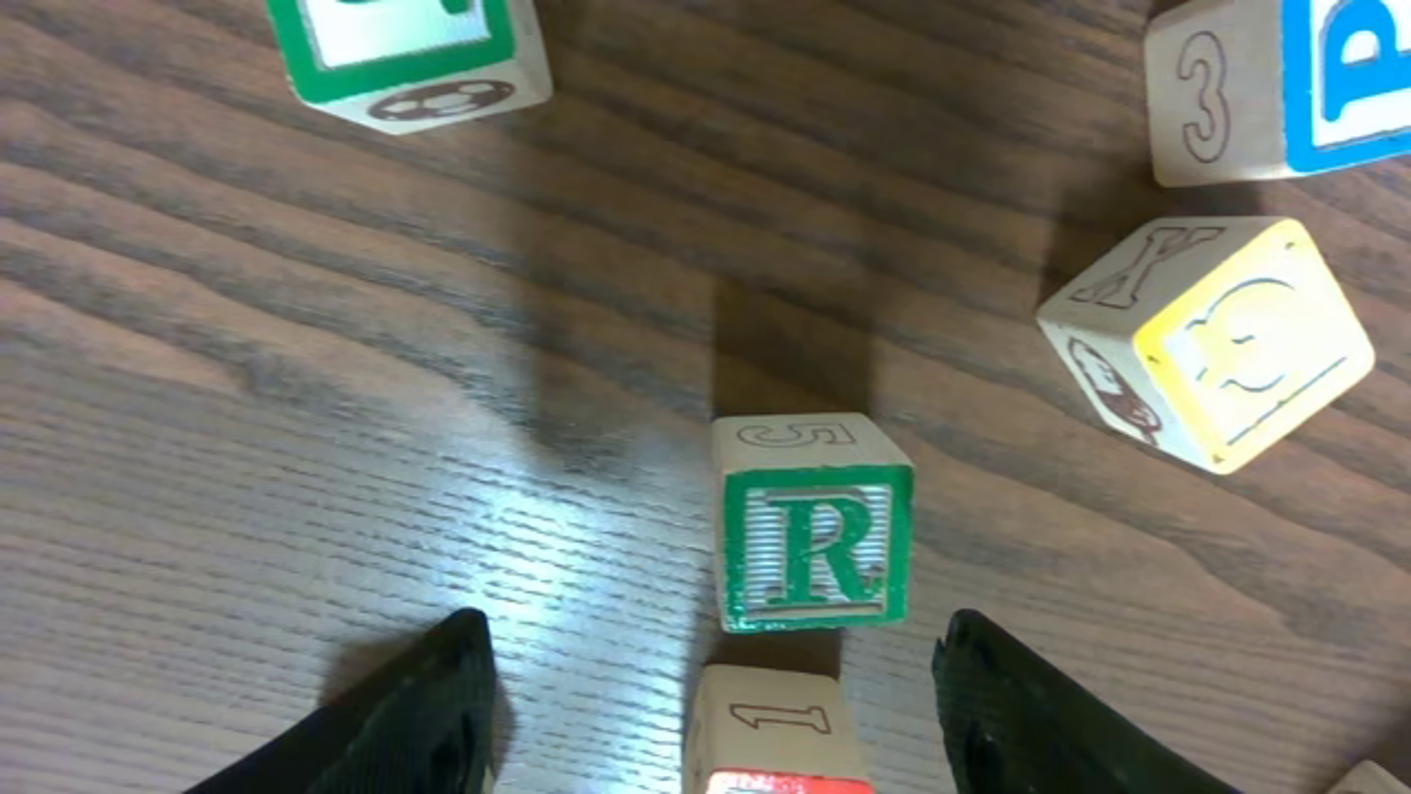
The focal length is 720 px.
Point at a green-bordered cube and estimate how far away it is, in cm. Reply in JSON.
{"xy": [816, 473], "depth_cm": 10.8}
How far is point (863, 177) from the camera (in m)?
0.128
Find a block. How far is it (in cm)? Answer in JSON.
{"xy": [1202, 329], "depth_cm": 10.7}
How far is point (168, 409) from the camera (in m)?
0.131
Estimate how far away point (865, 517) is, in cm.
11.0
